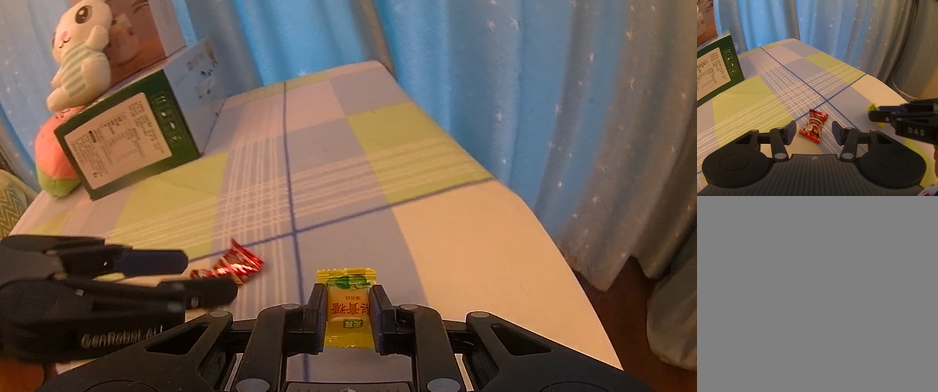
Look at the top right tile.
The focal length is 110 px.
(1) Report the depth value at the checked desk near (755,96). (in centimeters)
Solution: It's about 22.0 cm away.
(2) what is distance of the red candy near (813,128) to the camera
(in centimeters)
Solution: Roughly 16.8 cm from the viewpoint.
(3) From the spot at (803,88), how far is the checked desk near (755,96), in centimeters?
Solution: Around 10.5 cm, point to point.
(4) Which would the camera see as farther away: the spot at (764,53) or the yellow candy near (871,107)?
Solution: I'd go with the spot at (764,53).
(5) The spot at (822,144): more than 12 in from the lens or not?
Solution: no
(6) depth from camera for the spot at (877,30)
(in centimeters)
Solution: The spot at (877,30) sits about 68.8 cm away.
